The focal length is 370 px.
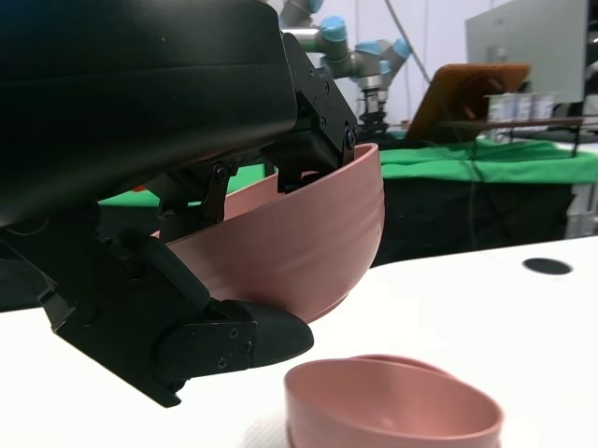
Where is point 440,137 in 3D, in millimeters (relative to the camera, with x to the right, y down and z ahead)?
(396, -252, 1072)

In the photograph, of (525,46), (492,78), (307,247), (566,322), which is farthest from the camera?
(525,46)

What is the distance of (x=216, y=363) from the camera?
0.323ft

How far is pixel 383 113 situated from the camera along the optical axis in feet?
4.184

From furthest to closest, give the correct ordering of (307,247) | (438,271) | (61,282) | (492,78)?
(492,78)
(438,271)
(307,247)
(61,282)

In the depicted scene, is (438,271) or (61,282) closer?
(61,282)

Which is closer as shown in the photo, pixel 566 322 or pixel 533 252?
pixel 566 322

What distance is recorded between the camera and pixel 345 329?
400mm

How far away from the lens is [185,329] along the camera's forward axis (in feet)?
0.298

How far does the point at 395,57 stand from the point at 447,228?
28.80 inches

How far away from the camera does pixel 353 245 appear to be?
136mm

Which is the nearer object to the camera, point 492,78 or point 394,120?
point 492,78

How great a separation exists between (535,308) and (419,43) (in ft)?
6.393

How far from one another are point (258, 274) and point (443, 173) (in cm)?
76.9

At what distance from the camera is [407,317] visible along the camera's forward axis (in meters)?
0.413

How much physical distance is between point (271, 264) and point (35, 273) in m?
0.753

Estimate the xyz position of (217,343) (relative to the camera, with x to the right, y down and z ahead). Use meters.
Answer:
(-0.023, 0.031, 0.097)

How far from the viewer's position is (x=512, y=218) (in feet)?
2.809

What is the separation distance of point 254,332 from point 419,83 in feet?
6.329

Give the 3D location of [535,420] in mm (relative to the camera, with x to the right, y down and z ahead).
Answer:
(169, 143, 267)

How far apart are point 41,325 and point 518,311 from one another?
554 mm

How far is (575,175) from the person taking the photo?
0.826 metres

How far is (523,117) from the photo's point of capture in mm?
871
